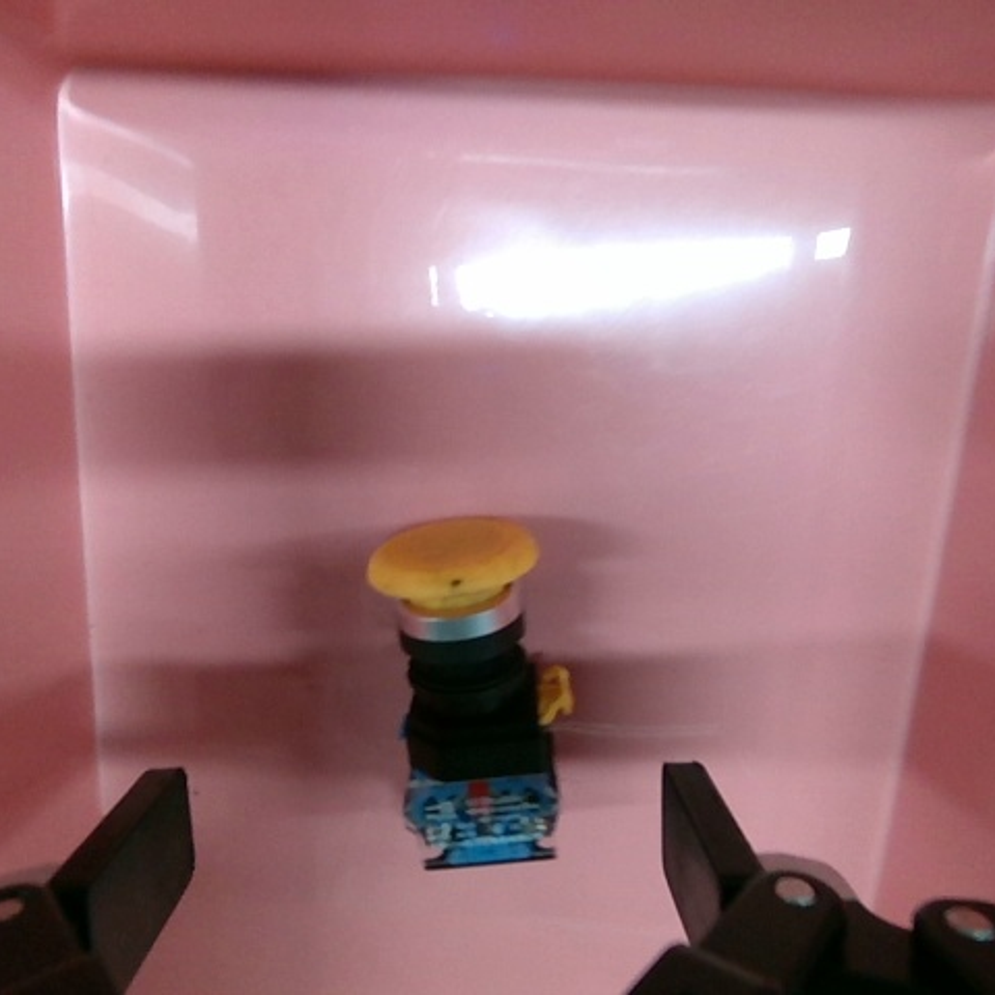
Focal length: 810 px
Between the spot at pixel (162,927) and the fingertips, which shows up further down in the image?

The spot at pixel (162,927) is further down in the image.

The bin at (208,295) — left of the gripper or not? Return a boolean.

true

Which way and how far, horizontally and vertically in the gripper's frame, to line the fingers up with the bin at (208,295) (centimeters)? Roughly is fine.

Shift 6 cm to the left and 11 cm up.

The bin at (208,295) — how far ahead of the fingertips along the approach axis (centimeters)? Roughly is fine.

That'd be 4 cm.

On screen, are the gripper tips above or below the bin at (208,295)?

The gripper tips appear below the bin at (208,295) in the photo.

